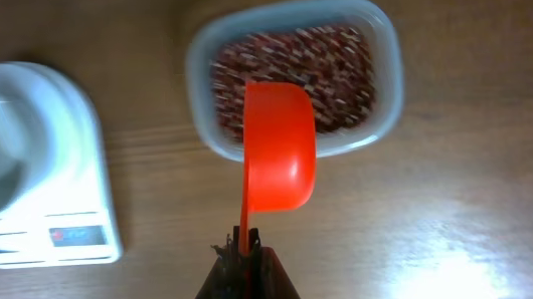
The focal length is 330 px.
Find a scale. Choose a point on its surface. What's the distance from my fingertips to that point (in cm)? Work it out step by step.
Where the fingertips would meet: at (253, 262), depth ~ 9.5 cm
Scale: at (53, 230), depth ~ 35.1 cm
Ahead = object depth - fingertip depth = 35.1 - 9.5 = 25.6 cm
Right of the fingertips ~ -21.7 cm
Down from the fingertips ~ 6.0 cm
Distance = sqrt(ahead**2 + right**2 + down**2) = sqrt(25.6**2 + (-21.7)**2 + 6.0**2) = 34.1 cm
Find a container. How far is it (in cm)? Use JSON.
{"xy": [342, 8], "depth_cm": 24.3}
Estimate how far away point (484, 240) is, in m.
0.322
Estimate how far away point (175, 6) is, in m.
0.330
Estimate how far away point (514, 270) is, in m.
0.322
